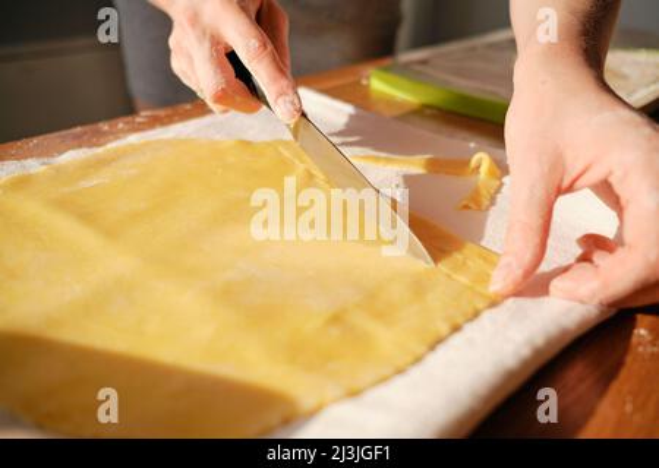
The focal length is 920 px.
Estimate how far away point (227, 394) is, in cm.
52.1
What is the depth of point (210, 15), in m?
0.738
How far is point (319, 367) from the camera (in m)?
0.536
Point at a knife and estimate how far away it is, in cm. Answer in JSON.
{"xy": [341, 170], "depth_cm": 67.4}
